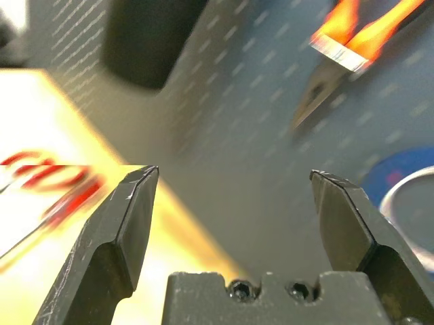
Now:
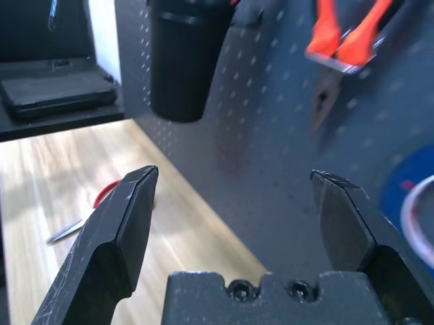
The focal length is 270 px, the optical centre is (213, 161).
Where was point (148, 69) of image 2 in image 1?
[75, 11]
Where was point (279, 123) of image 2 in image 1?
[251, 107]
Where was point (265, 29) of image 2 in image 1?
out of view
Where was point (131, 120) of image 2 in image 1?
[42, 71]
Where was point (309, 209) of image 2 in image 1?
[271, 199]
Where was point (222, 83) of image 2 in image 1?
[184, 50]
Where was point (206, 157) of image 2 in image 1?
[150, 132]
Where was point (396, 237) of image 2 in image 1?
on the gripper
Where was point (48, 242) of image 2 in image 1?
out of view
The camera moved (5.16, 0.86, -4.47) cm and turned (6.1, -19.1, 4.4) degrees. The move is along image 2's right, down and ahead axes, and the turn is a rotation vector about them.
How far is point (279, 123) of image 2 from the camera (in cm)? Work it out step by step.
Same point in image 1: (251, 107)
Lens distortion: small
Without the rotation = (251, 107) rotated by (-6.1, 19.1, -4.4) degrees = (346, 126)
Parallax in x = 346 - 279 = 67 px
Pixels from centre = 346 - 213 = 133 px
Depth = (focal length × move right - pixels from centre × move ahead) / parallax = (270 × 5.16 - 133 × (-4.47)) / 67 = (1393.2 - (-594.51)) / 67 = 1987.71 / 67 = 29.7 cm
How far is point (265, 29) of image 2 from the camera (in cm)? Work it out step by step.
Same point in image 1: out of view, so can't triangulate
Depth by eye ≈ 27.6 cm
